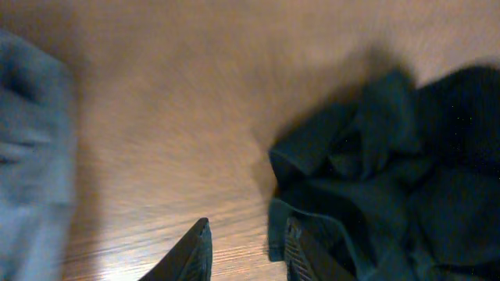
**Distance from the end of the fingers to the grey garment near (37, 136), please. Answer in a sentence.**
The grey garment near (37, 136) is located 6.9 inches from the end effector's fingertips.

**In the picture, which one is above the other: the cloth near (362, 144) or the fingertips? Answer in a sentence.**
The cloth near (362, 144) appears above the fingertips in the picture.

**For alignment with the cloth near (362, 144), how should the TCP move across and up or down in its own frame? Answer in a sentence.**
To center the cloth near (362, 144) on the tool axis, the gripper moves 3.6 inches to the right and 0.9 inches down.

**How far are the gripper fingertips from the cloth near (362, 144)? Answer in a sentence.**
The gap from the gripper tips to the cloth near (362, 144) is around 5.9 inches.

